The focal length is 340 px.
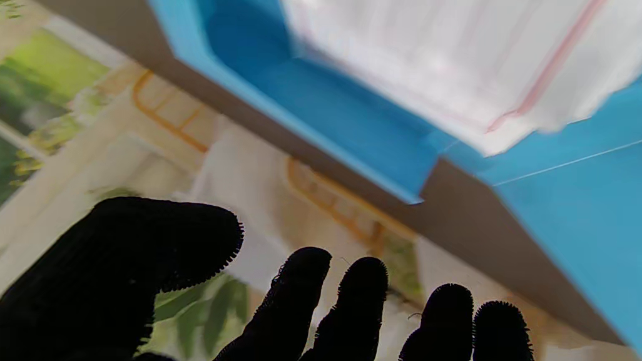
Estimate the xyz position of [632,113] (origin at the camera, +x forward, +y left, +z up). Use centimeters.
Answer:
(17.4, -15.4, 3.3)

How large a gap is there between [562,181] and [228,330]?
402mm

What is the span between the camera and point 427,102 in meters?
0.248

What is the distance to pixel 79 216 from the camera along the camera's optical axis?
461 millimetres

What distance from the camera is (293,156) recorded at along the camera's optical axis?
0.563m

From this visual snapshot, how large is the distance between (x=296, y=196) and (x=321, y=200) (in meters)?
0.042

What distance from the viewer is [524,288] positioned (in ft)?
1.729

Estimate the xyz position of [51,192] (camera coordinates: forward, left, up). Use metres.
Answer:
(0.467, 0.382, -0.017)

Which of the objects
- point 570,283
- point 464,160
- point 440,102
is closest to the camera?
point 440,102

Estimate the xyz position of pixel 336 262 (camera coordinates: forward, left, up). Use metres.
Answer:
(0.514, -0.022, -0.123)

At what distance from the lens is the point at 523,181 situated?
0.269m

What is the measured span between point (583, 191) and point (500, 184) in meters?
0.060

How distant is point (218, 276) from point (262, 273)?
61 millimetres

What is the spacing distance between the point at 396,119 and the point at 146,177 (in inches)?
15.24

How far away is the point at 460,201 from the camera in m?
0.382

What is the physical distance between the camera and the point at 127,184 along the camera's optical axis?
49.0 centimetres

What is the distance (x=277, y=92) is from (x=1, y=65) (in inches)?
22.17

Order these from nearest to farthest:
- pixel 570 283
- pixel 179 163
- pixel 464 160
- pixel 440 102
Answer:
pixel 440 102 < pixel 464 160 < pixel 570 283 < pixel 179 163

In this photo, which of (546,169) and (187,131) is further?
(187,131)

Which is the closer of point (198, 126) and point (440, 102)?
point (440, 102)

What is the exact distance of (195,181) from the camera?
0.512 m

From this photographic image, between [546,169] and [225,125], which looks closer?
[546,169]

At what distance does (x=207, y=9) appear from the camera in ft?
0.721
